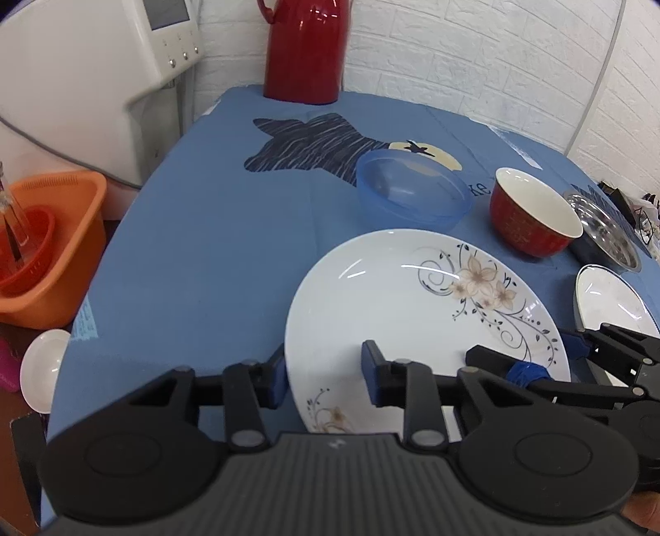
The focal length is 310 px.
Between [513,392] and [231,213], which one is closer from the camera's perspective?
[513,392]

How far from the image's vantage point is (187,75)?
465 mm

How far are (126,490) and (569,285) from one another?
362 millimetres

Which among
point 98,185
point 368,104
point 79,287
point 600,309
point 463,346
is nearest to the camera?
point 463,346

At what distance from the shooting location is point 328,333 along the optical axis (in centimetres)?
16.3

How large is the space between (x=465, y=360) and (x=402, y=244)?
0.086 meters

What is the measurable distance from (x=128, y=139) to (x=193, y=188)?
9.48 inches

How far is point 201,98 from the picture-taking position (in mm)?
518

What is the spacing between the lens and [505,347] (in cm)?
18.2

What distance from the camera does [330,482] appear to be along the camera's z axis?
47 millimetres

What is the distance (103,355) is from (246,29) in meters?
0.586

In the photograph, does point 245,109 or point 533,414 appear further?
point 245,109

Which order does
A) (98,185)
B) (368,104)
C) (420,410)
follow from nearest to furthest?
(420,410), (98,185), (368,104)

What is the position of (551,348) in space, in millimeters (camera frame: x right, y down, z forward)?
(139, 49, 163)

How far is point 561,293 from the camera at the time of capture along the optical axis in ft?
0.813

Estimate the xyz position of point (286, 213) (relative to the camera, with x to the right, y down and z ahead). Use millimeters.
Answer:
(-45, -50, 252)

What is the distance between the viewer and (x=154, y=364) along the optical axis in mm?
148

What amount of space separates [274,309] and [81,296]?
13.40 inches

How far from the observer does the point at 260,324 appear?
0.180m

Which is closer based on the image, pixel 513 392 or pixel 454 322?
pixel 513 392

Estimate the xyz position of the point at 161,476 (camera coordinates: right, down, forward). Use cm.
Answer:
(-3.4, 3.9, 4.2)

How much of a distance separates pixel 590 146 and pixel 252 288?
100.7 centimetres

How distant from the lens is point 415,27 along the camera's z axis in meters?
0.448
